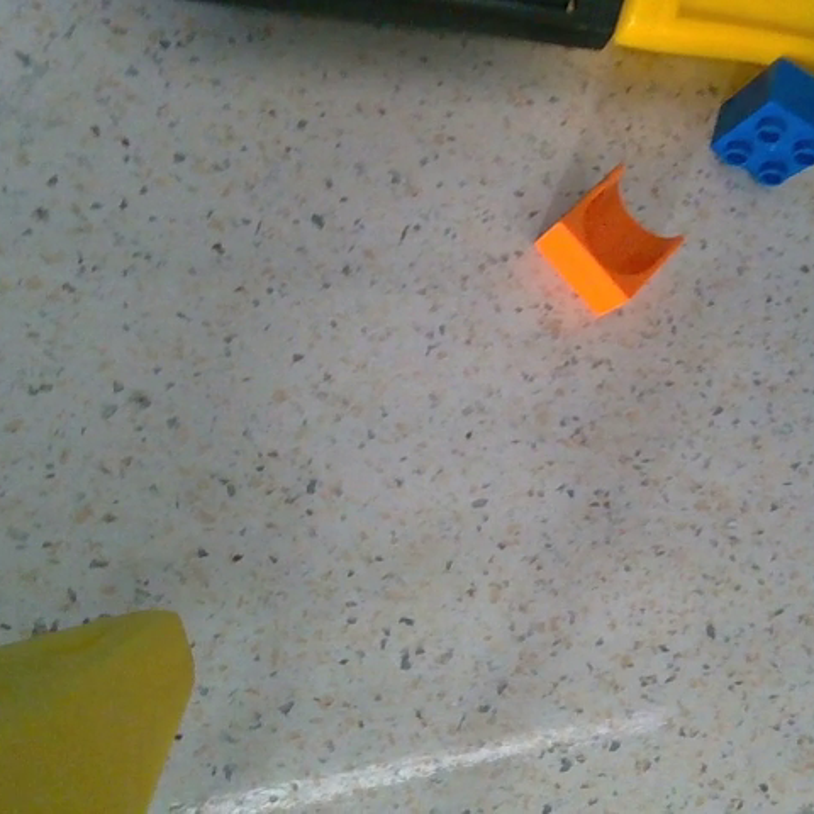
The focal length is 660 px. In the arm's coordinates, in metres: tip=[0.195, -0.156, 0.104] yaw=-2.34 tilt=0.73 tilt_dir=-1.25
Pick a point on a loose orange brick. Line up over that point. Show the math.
Loose orange brick: at (606, 246)
Going straight down, the gripper lands at: (381, 581)
Offset right in the image ~ 0.062 m
Offset up in the image ~ 0.099 m
Image right, in the arm's axes = (cos(yaw), sin(yaw)) = (cos(-2.34), sin(-2.34)) = (-0.696, -0.718)
Image up, in the arm's axes = (-sin(yaw), cos(yaw)) = (0.718, -0.696)
Move = offset right * image right + offset up * image up = 0.062 * (-0.696, -0.718) + 0.099 * (0.718, -0.696) = (0.028, -0.113) m
Goal = tip + move = (0.195, -0.156) + (0.028, -0.113) = (0.223, -0.269) m
Distance to move = sqrt(0.028**2 + (-0.113)**2) = 0.116 m
Lined up to begin with (within 0.02 m)? 0.116 >= 0.02, so no
